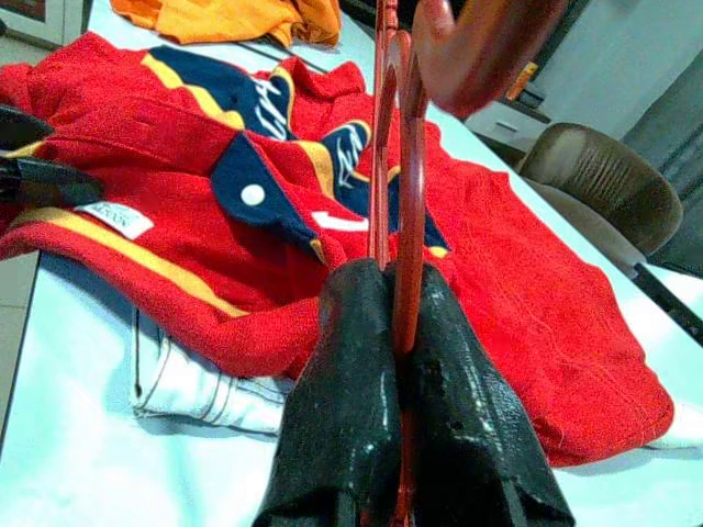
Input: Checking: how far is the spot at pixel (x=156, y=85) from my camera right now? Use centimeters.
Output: 38.4 cm.
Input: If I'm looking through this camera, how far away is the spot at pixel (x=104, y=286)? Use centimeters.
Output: 24.4 cm.
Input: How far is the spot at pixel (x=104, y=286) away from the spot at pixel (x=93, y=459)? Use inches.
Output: 3.8 in.
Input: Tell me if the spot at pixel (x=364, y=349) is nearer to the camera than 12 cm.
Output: Yes.
